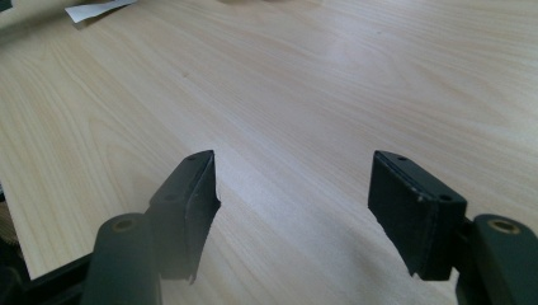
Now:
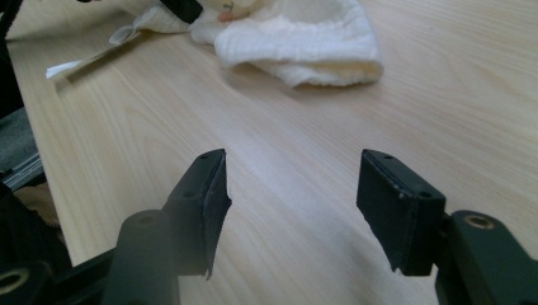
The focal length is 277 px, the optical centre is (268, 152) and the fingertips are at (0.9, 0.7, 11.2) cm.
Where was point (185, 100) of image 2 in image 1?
[148, 107]
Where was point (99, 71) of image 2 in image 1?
[61, 82]
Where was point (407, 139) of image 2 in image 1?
[357, 133]
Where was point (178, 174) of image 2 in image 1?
[143, 180]
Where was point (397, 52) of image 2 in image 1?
[348, 55]
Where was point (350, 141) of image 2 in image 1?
[305, 138]
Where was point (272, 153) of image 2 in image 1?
[232, 154]
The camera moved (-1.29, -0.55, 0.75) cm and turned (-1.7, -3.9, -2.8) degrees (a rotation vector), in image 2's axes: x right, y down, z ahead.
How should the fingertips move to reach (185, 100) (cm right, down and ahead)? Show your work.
Same point in image 1: (148, 107)
Lens distortion: small
Without the rotation = (148, 107) rotated by (1.7, 3.9, 2.8) degrees = (172, 95)
Parallax in x = 172 - 185 = -13 px
Pixels from centre = 172 - 268 = -96 px
Depth = (focal length * move right - pixels from centre * move ahead) / parallax = (277 * (-1.29) - (-96) * 0.75) / (-13) = (-357.33 - (-72)) / (-13) = -285.33 / (-13) = 21.9 cm
Right of the camera = (x - centre x) * depth / focal length = (185 - 268) * 21.9 / 277 = -6.6 cm
Down from the camera = (y - centre y) * depth / focal length = (100 - 152) * 21.9 / 277 = -4.1 cm
Offset = (right, down, depth) - fingertips = (-6.6, -4.1, 21.9) - (0.9, 0.7, 11.2) = (-7.5, -4.8, 10.7) cm
Between the fingers? no
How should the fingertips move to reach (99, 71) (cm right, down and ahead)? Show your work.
Same point in image 1: (61, 82)
Lens distortion: small
Without the rotation = (61, 82) rotated by (1.7, 3.9, 2.8) degrees = (91, 67)
Parallax in x = 91 - 99 = -8 px, too small to triangulate
Depth by eye ≈ 25.8 cm
Right of the camera ≈ -15.9 cm
Down from the camera ≈ -7.6 cm
Offset = (right, down, depth) - fingertips = (-15.9, -7.6, 25.8) - (0.9, 0.7, 11.2) = (-16.8, -8.3, 14.6) cm
Between the fingers? no
